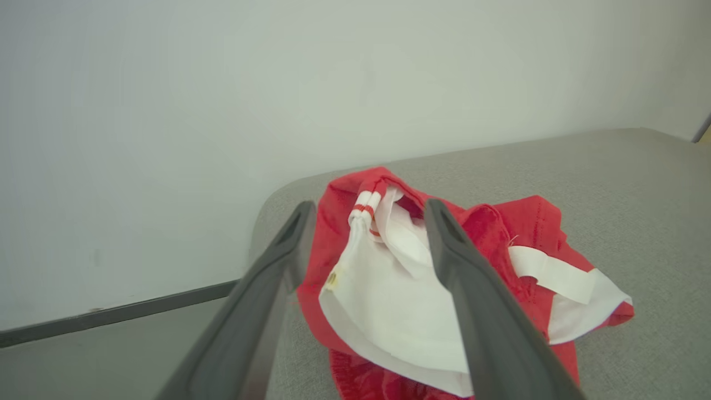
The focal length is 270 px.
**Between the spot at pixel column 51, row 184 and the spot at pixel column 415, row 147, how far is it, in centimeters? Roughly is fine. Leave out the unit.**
59

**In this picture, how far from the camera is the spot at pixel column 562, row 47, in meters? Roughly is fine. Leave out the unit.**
0.46

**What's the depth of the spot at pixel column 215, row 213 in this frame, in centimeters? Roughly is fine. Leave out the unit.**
50

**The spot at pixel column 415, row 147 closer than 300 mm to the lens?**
no

